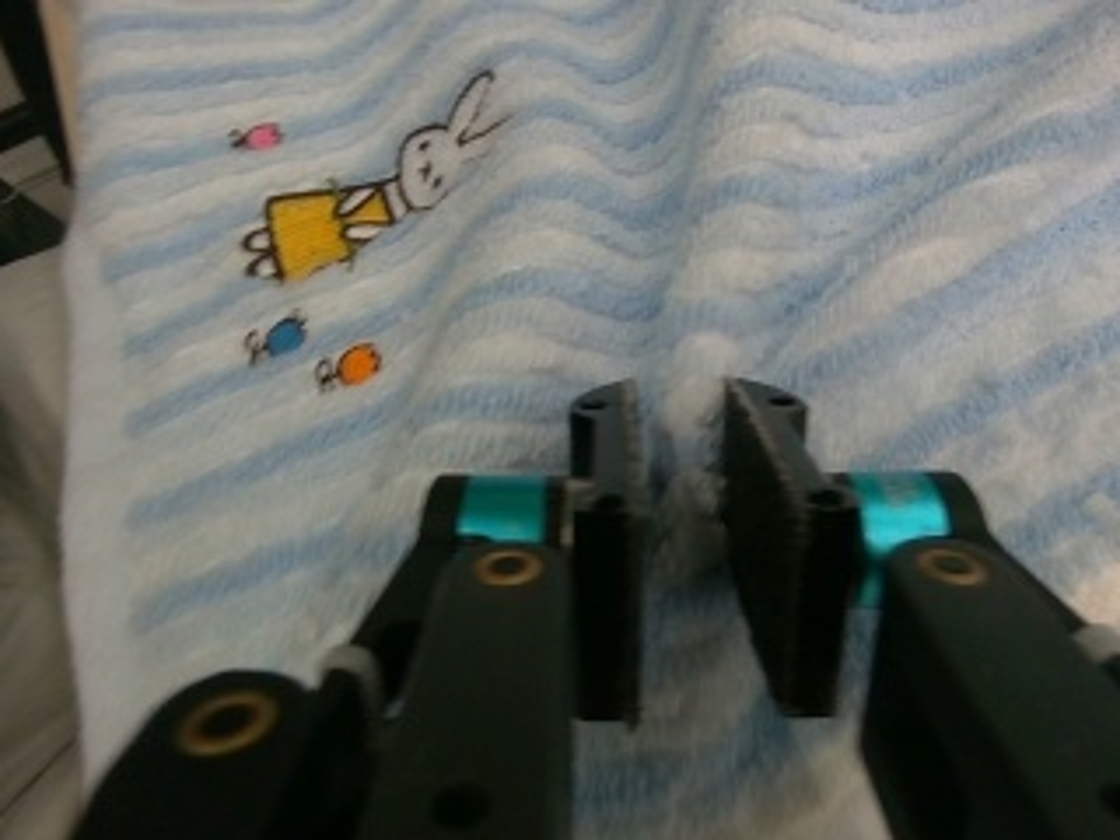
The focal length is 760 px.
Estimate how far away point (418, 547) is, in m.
0.075
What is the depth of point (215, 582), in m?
0.097
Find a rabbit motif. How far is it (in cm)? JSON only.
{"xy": [327, 222], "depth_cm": 14.3}
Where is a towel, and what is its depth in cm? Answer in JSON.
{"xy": [953, 215], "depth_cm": 10.3}
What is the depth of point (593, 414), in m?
0.089
